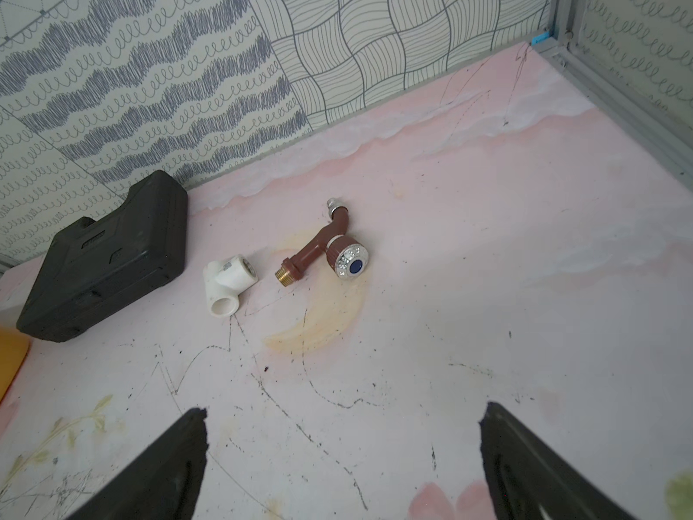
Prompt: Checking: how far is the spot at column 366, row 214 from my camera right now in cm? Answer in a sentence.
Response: From the lens, the spot at column 366, row 214 is about 34.8 centimetres away.

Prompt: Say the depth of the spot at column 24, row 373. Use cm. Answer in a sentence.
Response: The image puts the spot at column 24, row 373 at a depth of 43.4 centimetres.

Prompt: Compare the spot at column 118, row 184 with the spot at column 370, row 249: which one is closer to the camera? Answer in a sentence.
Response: The spot at column 118, row 184 and the spot at column 370, row 249 differ in depth, and the closer of them is the spot at column 370, row 249.

